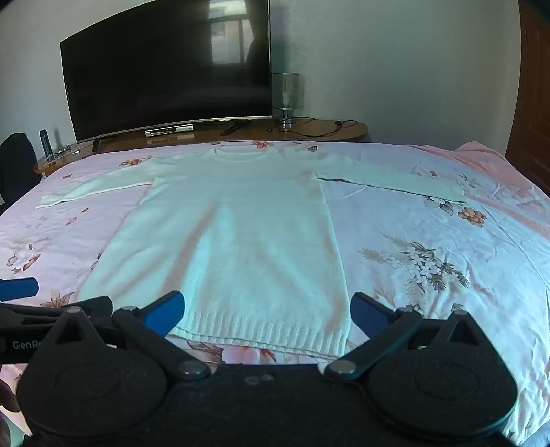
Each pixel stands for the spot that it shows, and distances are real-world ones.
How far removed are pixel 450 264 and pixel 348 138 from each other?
0.894 meters

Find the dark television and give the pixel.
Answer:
(165,65)

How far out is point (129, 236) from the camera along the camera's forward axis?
39.4cm

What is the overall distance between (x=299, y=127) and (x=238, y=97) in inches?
13.35

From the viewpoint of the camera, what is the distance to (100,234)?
1.321 feet

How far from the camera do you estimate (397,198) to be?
48.9cm

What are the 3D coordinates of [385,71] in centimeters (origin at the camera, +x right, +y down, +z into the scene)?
(64.9, -92.9, 111.9)

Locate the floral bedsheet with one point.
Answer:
(430,247)

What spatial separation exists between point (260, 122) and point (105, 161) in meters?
0.811

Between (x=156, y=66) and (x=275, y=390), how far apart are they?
1.346 meters

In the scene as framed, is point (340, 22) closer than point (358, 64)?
Yes

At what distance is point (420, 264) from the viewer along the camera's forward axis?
0.336 metres

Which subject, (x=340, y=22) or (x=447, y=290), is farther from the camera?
(x=340, y=22)

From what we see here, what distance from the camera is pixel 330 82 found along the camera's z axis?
1.205 meters

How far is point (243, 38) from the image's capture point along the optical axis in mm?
876

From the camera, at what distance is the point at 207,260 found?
0.346 m

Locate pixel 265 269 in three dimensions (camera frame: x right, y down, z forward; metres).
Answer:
(-0.007, 0.043, 0.334)

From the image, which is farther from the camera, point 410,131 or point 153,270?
point 410,131

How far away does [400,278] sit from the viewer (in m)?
0.316
